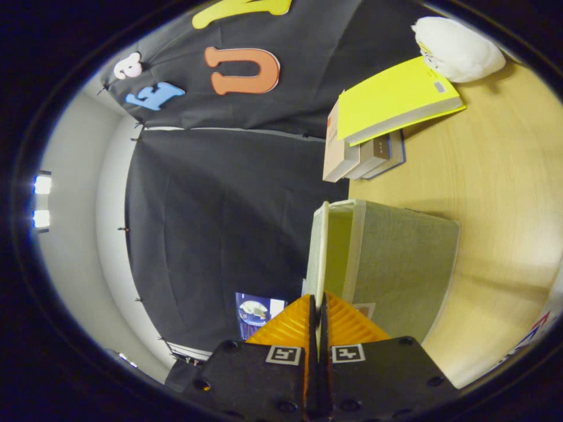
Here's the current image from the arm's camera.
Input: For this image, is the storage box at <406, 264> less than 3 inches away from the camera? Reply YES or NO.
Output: NO.
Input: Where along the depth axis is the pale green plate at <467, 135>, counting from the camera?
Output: I don't see any pale green plate in this image.
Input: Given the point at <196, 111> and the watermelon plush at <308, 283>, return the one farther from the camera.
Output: I can't find the watermelon plush in this picture.
